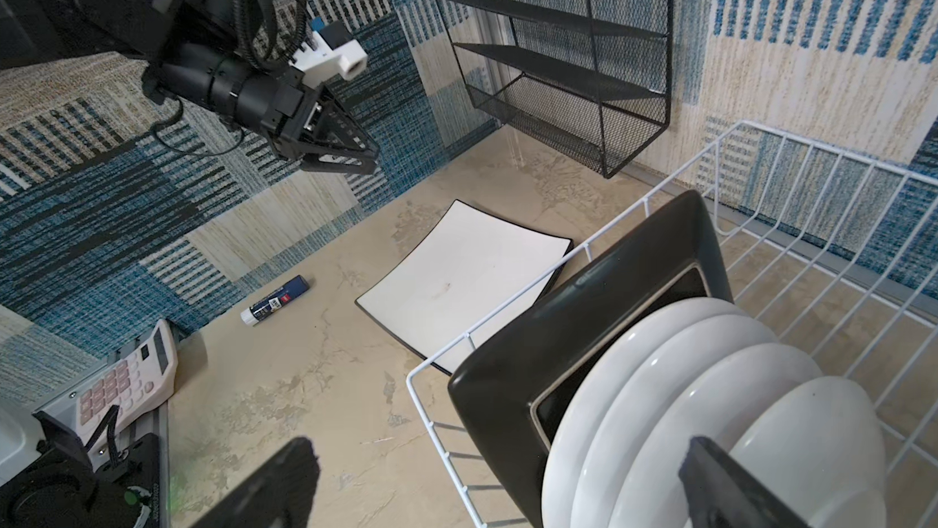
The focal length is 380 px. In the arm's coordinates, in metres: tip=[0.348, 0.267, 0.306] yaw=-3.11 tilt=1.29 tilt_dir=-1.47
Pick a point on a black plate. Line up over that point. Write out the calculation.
Black plate: pixel (515, 384)
Where the gripper would land: below the picture
Error right in the picture ≈ -0.011 m
Error up in the picture ≈ 0.069 m
Picture right, in the arm's axes = (cos(yaw), sin(yaw)) = (cos(-3.11), sin(-3.11)) = (-1.000, -0.032)
Picture up, in the arm's axes = (-sin(yaw), cos(yaw)) = (0.032, -1.000)
Move = error right · picture right + error up · picture up = -0.011 · (-1.000, -0.032) + 0.069 · (0.032, -1.000) = (0.013, -0.069) m
Target = tip + move = (0.348, 0.267) + (0.013, -0.069) = (0.361, 0.198) m
Distance to move = √(0.013² + (-0.069)²) = 0.070 m
Already lined up (within 0.02 m)? 0.070 ≥ 0.02, so no
